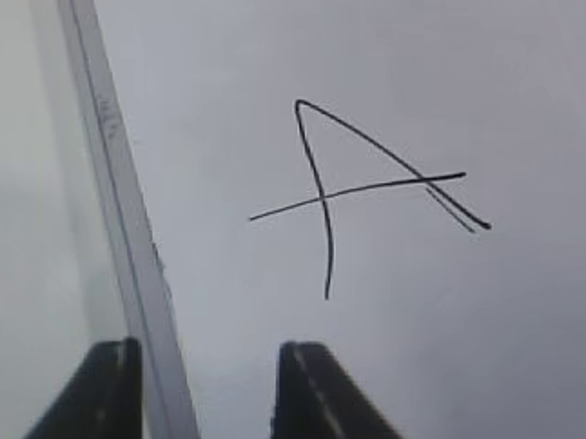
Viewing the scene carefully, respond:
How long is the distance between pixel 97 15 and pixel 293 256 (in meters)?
0.182

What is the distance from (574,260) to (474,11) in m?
0.149

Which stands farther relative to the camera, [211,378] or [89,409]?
[211,378]

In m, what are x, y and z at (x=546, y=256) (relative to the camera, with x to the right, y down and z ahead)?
(0.102, 0.015, 0.379)

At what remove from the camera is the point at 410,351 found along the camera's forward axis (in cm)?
35.3

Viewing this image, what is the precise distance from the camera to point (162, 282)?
0.368m

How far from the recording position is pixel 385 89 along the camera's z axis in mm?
431

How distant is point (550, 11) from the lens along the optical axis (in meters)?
0.462

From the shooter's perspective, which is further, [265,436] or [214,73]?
[214,73]

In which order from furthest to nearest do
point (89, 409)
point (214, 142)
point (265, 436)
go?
1. point (214, 142)
2. point (265, 436)
3. point (89, 409)

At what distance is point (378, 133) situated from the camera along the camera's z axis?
41.5 cm

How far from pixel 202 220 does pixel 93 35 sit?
133 mm

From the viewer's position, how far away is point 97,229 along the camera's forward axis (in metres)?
0.383

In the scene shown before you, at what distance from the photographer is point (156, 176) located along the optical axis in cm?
40.0

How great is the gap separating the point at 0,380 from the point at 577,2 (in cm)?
33.2

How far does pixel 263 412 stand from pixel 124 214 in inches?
4.29

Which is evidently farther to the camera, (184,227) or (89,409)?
(184,227)

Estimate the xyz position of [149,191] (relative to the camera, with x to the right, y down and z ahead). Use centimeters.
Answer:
(-6.4, -1.2, 39.5)

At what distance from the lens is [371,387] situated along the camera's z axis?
1.129 feet

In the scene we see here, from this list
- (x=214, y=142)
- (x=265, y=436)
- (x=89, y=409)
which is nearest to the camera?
(x=89, y=409)

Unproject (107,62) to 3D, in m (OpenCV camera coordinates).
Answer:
(-0.093, -0.079, 0.442)

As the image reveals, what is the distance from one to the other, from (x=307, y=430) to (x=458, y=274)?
0.933 ft

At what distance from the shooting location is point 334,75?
437 millimetres
